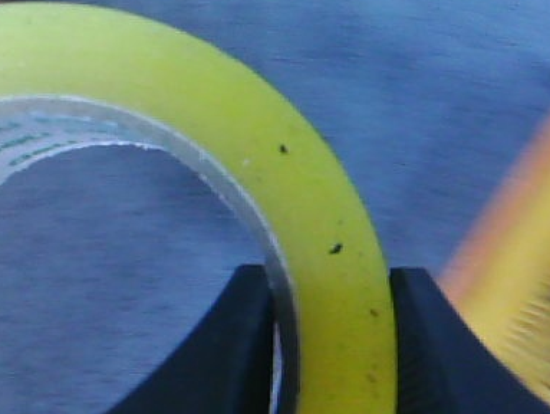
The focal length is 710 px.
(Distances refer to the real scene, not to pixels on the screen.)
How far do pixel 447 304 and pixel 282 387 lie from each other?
30mm

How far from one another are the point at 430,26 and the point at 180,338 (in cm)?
21.3

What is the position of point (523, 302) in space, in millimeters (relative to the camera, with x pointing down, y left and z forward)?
(45, -117, 332)

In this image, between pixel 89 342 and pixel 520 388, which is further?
pixel 89 342

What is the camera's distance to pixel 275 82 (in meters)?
0.38

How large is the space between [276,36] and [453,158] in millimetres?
118

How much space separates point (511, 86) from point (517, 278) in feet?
0.36

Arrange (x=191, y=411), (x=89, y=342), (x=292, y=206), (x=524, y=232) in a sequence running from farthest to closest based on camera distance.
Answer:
(x=89, y=342)
(x=524, y=232)
(x=292, y=206)
(x=191, y=411)

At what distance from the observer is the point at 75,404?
331 mm

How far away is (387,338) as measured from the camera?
0.285ft

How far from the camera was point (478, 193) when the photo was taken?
1.170 feet

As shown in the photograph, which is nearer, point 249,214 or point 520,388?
point 520,388

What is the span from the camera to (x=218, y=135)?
0.321ft

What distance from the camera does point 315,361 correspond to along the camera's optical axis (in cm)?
8.3

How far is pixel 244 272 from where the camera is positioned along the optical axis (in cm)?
10.7

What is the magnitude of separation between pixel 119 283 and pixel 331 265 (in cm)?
26.1

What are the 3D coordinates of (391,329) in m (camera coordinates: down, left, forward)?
(0.015, -0.015, 0.089)

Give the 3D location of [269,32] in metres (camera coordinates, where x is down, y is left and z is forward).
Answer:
(-0.097, 0.003, 0.388)

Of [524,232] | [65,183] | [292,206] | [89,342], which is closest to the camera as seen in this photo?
[292,206]

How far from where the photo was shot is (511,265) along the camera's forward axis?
1.035 ft

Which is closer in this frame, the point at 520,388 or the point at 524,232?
the point at 520,388

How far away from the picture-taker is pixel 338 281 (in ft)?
0.33
